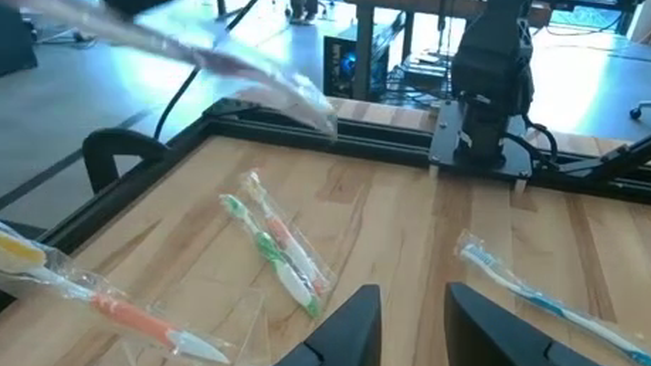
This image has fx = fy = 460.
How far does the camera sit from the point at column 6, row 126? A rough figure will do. 259 cm or so.
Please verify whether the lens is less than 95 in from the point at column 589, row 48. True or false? False.
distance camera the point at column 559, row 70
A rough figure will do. It's 343 cm away.
